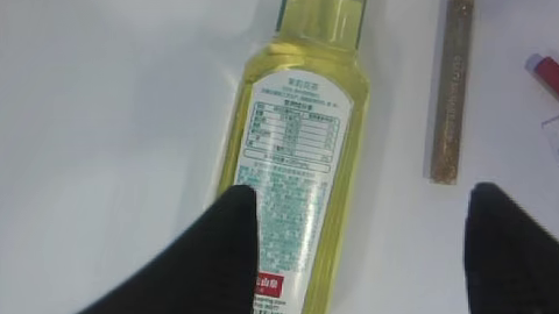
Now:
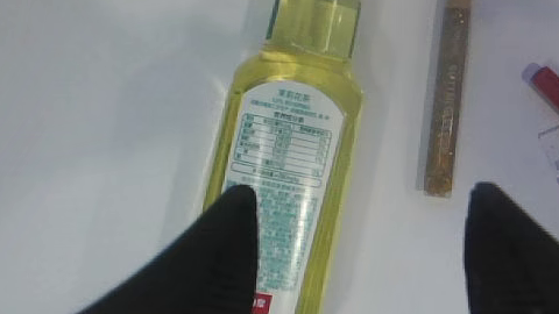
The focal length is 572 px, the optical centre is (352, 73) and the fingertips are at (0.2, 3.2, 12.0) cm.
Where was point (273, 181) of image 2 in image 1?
[284, 166]
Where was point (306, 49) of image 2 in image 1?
[315, 40]
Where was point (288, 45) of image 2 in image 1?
[297, 37]
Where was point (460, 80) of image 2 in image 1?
[464, 71]
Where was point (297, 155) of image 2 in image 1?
[307, 141]
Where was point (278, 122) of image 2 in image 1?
[288, 110]
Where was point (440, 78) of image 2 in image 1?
[445, 68]
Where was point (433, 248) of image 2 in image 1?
[439, 234]
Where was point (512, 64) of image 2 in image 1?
[516, 54]
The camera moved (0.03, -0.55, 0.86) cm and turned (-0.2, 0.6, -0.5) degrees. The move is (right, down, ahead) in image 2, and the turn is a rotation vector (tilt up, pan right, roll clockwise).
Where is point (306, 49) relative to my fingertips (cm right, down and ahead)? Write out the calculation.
In image 1: (315, 40)
Lens distortion: small
Corrected for the turn = (315, 40) rotated by (0.2, -0.6, 0.5) degrees = (309, 38)
Shift in y = 38 - 49 = -11 px
Pixels from centre = 38 - 73 = -35 px
Depth = (focal length * move down - pixels from centre * move ahead) / shift = (572 * (-0.55) - (-35) * 0.86) / (-11) = (-314.6 - (-30.1)) / (-11) = -284.5 / (-11) = 25.9 cm
Right of the camera = (x - centre x) * depth / focal length = (306 - 352) * 25.9 / 572 = -2.1 cm
Down from the camera = (y - centre y) * depth / focal length = (49 - 73) * 25.9 / 572 = -1.1 cm
From the fingertips = (right, down, depth) - fingertips = (-2.1, -1.1, 25.9) - (0.2, 3.2, 12.0) = (-2.3, -4.3, 13.9) cm
Between the fingers? no
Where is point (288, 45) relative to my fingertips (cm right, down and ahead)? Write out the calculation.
In image 1: (297, 37)
Lens distortion: small
Corrected for the turn = (297, 37) rotated by (0.2, -0.6, 0.5) degrees = (291, 34)
Shift in y = 34 - 45 = -11 px
Pixels from centre = 34 - 73 = -39 px
Depth = (focal length * move down - pixels from centre * move ahead) / shift = (572 * (-0.55) - (-39) * 0.86) / (-11) = (-314.6 - (-33.54)) / (-11) = -281.06 / (-11) = 25.6 cm
Right of the camera = (x - centre x) * depth / focal length = (288 - 352) * 25.6 / 572 = -2.9 cm
Down from the camera = (y - centre y) * depth / focal length = (45 - 73) * 25.6 / 572 = -1.3 cm
From the fingertips = (right, down, depth) - fingertips = (-2.9, -1.3, 25.6) - (0.2, 3.2, 12.0) = (-3.1, -4.5, 13.6) cm
Between the fingers? no
